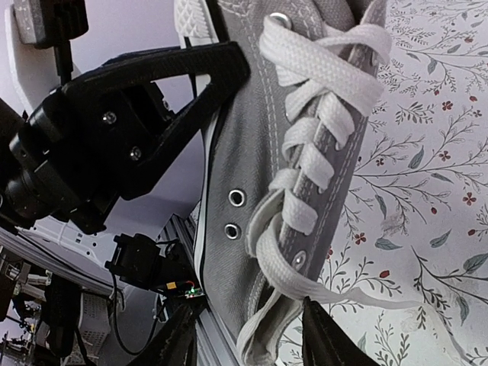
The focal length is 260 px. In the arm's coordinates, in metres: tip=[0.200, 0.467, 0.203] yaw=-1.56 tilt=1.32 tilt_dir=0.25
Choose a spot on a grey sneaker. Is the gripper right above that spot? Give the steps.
Grey sneaker: pixel (302, 165)
Spot straight below the gripper: (387, 337)
Offset right in the picture: about 0.047 m, after correcting for the viewing angle (in raw pixels, the point is left of the landing spot)
Offset up in the picture: about 0.028 m
Picture right, in the arm's axes = (cos(yaw), sin(yaw)) = (cos(-1.56), sin(-1.56)) = (0.011, -1.000)
Picture up, in the arm's axes = (-sin(yaw), cos(yaw)) = (1.000, 0.011)
Move = offset right * picture right + offset up * picture up = 0.047 * (0.011, -1.000) + 0.028 * (1.000, 0.011) = (0.029, -0.047) m
Target = tip + move = (0.200, 0.467) + (0.029, -0.047) = (0.229, 0.420) m
Distance to move = sqrt(0.029^2 + (-0.047)^2) = 0.055 m
Lined up (within 0.02 m)? 0.055 >= 0.02, so no
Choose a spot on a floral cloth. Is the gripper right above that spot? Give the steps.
Floral cloth: pixel (410, 240)
Spot straight below the gripper: (387, 337)
Offset right in the picture: about 0.052 m
Offset up in the picture: about 0.086 m
Picture right, in the arm's axes = (cos(yaw), sin(yaw)) = (cos(-1.56), sin(-1.56)) = (0.011, -1.000)
Picture up, in the arm's axes = (-sin(yaw), cos(yaw)) = (1.000, 0.011)
Move = offset right * picture right + offset up * picture up = 0.052 * (0.011, -1.000) + 0.086 * (1.000, 0.011) = (0.087, -0.051) m
Target = tip + move = (0.200, 0.467) + (0.087, -0.051) = (0.287, 0.416) m
Distance to move = sqrt(0.087^2 + (-0.051)^2) = 0.101 m
Lined up (within 0.02 m)? 0.101 >= 0.02, so no
